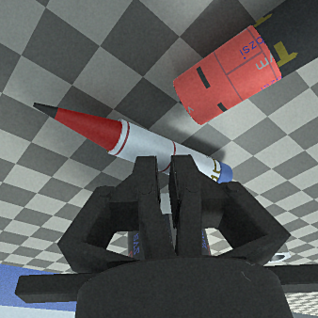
### What's the distance between the battery at (285,43) and the point at (80,109)?
A) 140 millimeters
B) 243 millimeters
C) 81 millimeters
D) 422 millimeters
C)

### Give me the direct distance from the marker at (133,141) to the point at (10,101).
A) 13 millimeters
B) 7 millimeters
C) 27 millimeters
D) 55 millimeters
D)

### depth from camera for the battery at (285,43)
A) 156 millimeters
B) 21 millimeters
C) 79 millimeters
D) 40 millimeters
C)

### Tell me: the point at (233,108) or the point at (215,34), which is nearer the camera?
A) the point at (233,108)
B) the point at (215,34)
B)

### In three-dimensional space, how far apart are the point at (143,1) and the point at (297,238)?
A) 169 millimeters
B) 251 millimeters
C) 113 millimeters
D) 76 millimeters
B)

### Camera-to-marker at (133,141) range?
A) 111 millimeters
B) 1152 millimeters
C) 242 millimeters
D) 529 millimeters
A)

